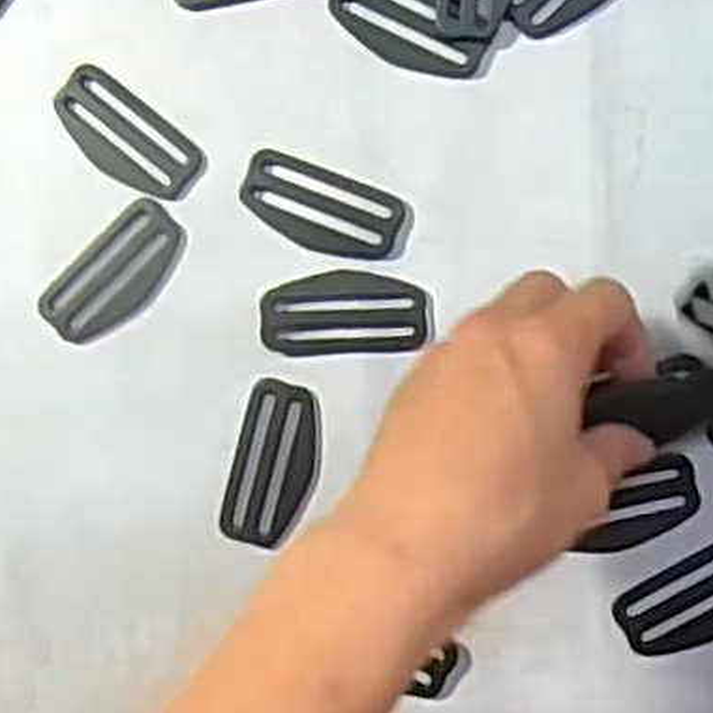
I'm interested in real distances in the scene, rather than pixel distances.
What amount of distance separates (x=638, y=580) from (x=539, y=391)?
0.129 meters

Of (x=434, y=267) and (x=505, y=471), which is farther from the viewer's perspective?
(x=434, y=267)

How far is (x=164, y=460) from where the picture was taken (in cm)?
44.1

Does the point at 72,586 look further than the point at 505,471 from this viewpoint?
Yes

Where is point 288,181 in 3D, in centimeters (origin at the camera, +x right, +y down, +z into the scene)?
(-2.5, -6.5, 42.9)

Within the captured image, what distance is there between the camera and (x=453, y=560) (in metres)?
0.291

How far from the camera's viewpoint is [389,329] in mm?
425

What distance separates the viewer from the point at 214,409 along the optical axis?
0.434 m

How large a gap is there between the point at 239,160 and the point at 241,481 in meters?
0.118

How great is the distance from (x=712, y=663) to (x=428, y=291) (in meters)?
0.164

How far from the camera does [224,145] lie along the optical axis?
0.433 metres

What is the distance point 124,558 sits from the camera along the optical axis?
0.445 m

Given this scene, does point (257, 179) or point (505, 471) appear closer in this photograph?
point (505, 471)

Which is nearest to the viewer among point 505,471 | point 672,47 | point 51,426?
point 505,471

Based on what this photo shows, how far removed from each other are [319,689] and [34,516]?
0.210 m

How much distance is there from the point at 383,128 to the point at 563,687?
21.0 centimetres

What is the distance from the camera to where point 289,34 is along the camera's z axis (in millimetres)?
426

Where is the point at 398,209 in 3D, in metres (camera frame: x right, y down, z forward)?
(0.015, -0.054, 0.423)

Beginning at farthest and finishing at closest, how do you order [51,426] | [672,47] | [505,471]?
[51,426]
[672,47]
[505,471]

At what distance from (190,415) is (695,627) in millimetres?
196

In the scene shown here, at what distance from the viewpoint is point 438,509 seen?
0.971 ft

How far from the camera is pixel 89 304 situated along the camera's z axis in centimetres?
44.4

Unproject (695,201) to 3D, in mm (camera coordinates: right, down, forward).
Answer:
(120, -55, 406)
